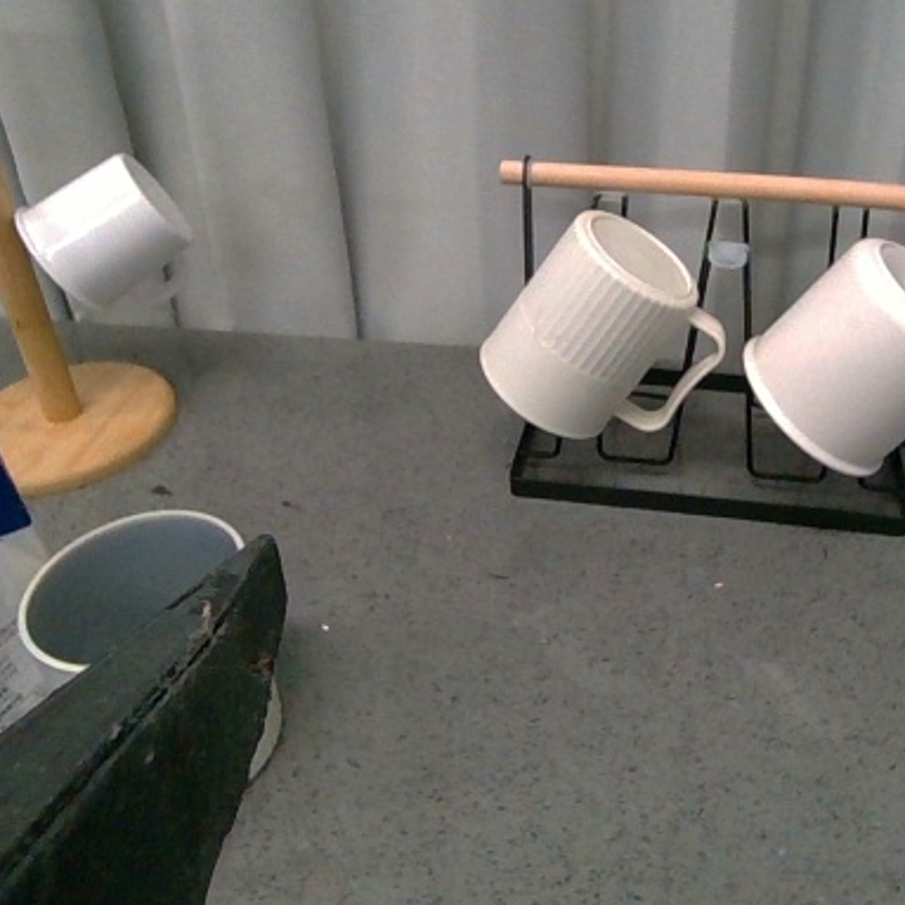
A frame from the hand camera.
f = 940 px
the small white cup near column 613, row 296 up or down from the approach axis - down
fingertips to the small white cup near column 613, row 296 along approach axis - 33.1 centimeters
